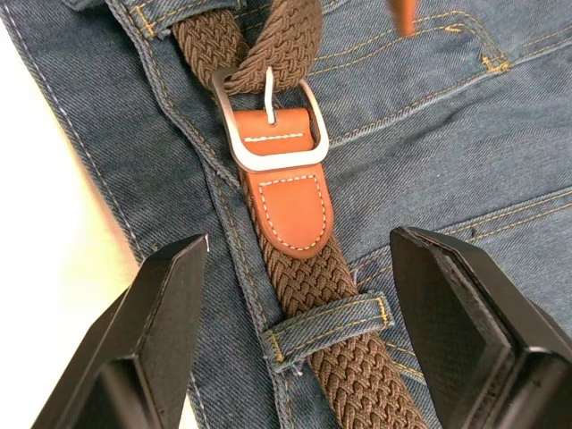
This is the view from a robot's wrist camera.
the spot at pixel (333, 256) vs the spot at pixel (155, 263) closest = spot at pixel (155, 263)
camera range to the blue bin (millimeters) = No blue bin visible.
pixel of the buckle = (271, 126)
